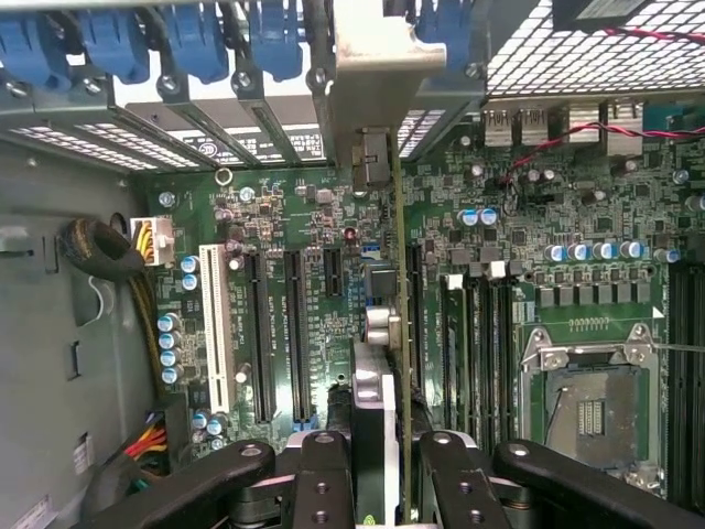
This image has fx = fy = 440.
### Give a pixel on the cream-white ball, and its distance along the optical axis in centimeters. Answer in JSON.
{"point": null, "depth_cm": null}

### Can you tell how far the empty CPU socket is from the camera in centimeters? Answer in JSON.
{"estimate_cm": 23.5}

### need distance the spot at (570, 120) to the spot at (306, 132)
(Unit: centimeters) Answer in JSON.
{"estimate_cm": 12.3}

